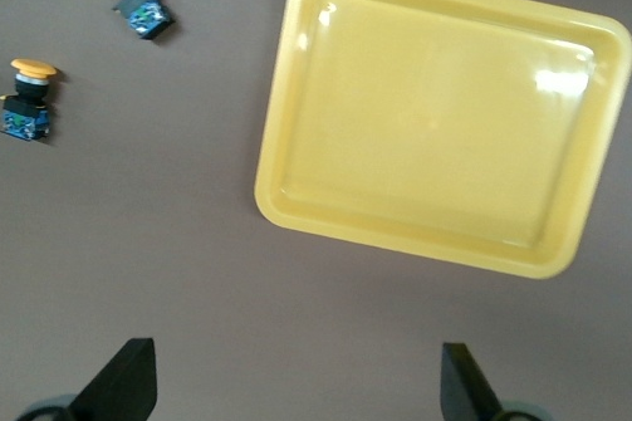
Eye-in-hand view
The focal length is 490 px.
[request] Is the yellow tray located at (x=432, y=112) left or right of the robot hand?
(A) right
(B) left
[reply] (A)
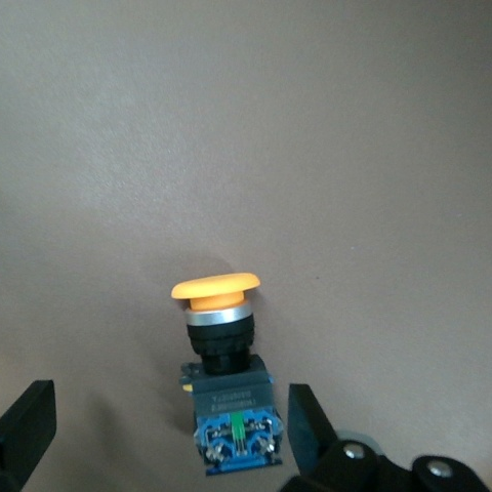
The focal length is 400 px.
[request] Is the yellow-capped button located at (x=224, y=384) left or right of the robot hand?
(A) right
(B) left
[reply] (A)
